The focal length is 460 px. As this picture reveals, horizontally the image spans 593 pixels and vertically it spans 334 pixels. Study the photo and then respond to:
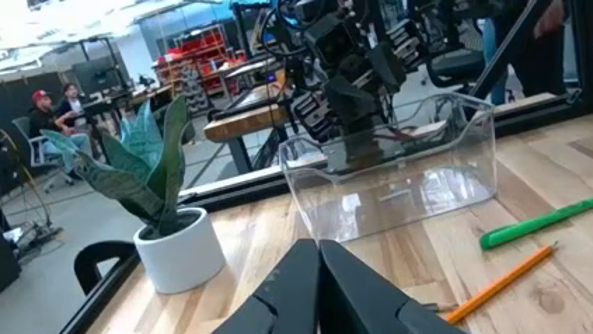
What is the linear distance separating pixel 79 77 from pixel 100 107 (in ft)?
1.296

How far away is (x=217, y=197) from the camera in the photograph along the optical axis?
2.753 feet

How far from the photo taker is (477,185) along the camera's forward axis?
1.794 feet

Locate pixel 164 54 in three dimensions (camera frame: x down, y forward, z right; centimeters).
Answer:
(-126.1, 507.0, -147.8)

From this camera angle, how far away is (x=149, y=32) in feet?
16.584

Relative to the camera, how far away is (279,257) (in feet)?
1.848

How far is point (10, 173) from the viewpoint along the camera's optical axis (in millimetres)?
4263

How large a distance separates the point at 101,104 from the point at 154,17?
3.824 feet

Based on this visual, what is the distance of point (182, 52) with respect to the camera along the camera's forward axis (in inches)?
196.41

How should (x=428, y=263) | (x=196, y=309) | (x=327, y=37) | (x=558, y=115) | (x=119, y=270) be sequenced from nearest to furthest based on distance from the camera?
(x=428, y=263) < (x=196, y=309) < (x=327, y=37) < (x=119, y=270) < (x=558, y=115)

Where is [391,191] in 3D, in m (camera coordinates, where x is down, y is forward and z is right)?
(0.029, 0.541, 0.112)

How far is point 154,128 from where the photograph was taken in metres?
0.586

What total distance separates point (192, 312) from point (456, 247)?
29.2 cm

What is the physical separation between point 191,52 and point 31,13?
166.9cm

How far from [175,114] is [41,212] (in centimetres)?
464.7

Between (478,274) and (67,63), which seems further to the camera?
(67,63)

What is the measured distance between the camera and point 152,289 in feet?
1.898

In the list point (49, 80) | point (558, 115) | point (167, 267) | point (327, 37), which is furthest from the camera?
point (49, 80)

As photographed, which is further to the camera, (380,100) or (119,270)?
(119,270)

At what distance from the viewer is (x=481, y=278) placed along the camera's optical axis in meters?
0.410

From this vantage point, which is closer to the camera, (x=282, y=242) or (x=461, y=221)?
(x=461, y=221)

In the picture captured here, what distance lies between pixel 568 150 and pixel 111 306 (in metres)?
0.631

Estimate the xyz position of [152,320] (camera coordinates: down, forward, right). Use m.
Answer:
(0.174, 0.504, -0.164)
